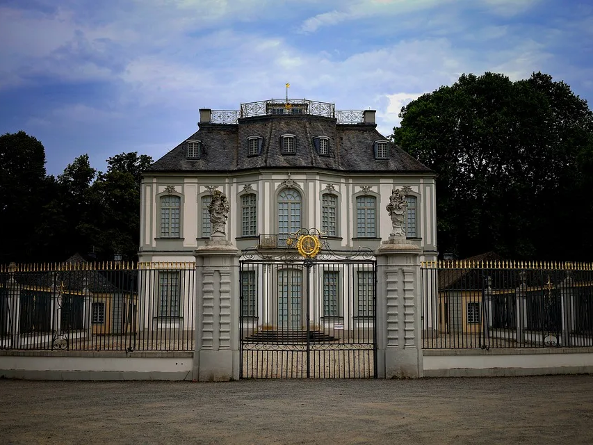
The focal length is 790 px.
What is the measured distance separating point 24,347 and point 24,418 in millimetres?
7468

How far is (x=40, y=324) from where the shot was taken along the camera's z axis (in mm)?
19638

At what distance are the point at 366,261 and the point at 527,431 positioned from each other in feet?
22.5

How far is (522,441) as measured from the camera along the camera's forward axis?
31.9 feet

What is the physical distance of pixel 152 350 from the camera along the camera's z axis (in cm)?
1695

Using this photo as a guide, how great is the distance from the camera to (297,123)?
127 ft

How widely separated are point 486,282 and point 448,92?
30046mm

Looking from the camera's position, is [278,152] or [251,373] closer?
[251,373]

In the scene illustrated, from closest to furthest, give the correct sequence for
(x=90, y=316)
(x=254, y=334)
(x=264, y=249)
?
1. (x=90, y=316)
2. (x=254, y=334)
3. (x=264, y=249)

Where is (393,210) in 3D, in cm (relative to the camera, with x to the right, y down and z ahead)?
(215, -27, 1754)

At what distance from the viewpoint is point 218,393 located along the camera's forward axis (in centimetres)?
1443

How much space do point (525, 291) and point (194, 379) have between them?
8.52 meters

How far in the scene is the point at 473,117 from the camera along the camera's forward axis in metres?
44.5

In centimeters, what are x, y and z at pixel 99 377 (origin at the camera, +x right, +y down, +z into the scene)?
(-416, 328, 1665)

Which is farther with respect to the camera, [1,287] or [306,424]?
[1,287]

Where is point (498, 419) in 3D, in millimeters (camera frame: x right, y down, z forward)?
(2867, 2803, 11177)

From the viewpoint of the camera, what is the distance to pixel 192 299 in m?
17.2

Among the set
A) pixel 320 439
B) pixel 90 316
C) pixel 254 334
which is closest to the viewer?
pixel 320 439

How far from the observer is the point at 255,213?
36.8 m

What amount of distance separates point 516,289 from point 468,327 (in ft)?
7.23

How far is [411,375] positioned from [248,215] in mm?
21252

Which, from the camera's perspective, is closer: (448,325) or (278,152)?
(448,325)

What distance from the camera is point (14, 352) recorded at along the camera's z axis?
685 inches
